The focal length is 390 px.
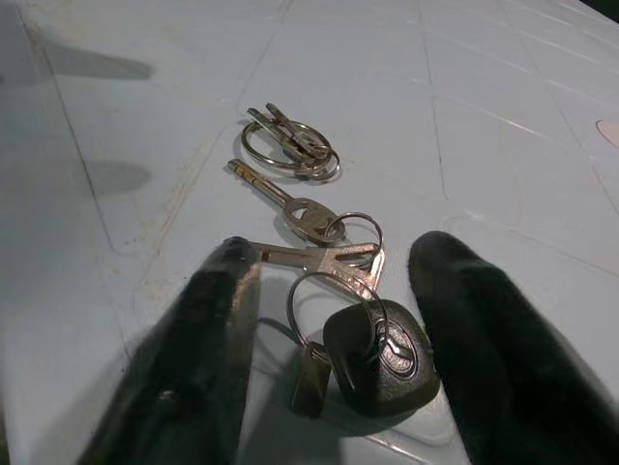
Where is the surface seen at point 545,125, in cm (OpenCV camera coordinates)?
(15.9, -6.8, 26.7)

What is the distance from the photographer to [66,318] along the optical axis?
4.03 inches

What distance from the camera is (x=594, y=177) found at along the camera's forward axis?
0.785 ft

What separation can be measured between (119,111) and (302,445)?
0.456ft

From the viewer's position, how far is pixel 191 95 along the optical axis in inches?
6.94

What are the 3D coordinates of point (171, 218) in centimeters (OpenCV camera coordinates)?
(-4.7, -0.3, 13.3)

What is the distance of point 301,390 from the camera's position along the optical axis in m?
0.107

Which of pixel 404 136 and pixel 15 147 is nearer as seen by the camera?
pixel 15 147

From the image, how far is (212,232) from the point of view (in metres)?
0.134

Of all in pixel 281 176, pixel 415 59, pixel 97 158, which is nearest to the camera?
pixel 97 158

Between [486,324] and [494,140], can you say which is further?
[494,140]

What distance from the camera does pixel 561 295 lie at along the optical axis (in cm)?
16.4

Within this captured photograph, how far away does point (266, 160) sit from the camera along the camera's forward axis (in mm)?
161

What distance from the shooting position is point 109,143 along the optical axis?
5.76 inches

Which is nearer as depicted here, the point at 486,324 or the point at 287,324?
the point at 486,324

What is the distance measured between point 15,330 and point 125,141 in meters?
0.078

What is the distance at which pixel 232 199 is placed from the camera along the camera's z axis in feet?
0.478

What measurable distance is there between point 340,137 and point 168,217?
3.61 inches

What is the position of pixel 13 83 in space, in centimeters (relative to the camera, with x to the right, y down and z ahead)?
(-11.5, -5.5, 15.1)

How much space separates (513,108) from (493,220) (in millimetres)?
126

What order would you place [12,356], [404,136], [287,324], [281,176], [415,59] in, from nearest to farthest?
[12,356]
[287,324]
[281,176]
[404,136]
[415,59]

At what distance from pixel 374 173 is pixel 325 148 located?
0.082 ft

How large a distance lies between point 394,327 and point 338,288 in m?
0.029
